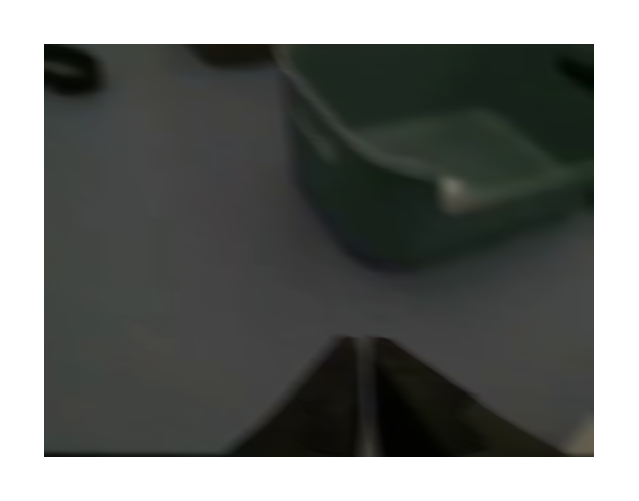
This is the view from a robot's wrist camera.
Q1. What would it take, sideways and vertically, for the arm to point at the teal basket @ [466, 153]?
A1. Move 0.093 meters right and 0.015 meters up to align with the teal basket @ [466, 153].

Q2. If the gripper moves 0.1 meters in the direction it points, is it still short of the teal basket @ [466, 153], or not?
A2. Yes.

